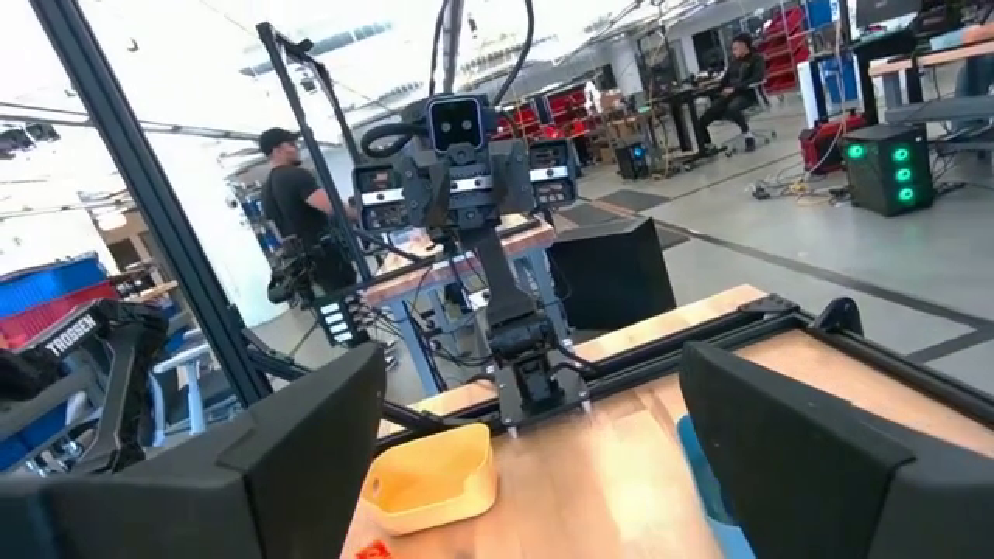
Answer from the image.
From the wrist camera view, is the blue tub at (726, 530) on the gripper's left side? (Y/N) N
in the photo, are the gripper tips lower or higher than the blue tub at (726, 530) Higher.
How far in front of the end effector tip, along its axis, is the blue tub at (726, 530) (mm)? About 187mm.
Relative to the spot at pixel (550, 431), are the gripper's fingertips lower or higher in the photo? Higher.
